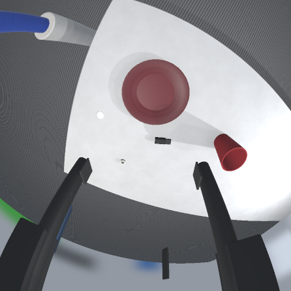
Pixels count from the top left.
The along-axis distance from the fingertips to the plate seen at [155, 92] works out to 293mm.
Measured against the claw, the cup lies right.
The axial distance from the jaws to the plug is 284mm.
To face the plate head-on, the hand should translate 9mm right and 1mm up.
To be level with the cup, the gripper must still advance 243mm.
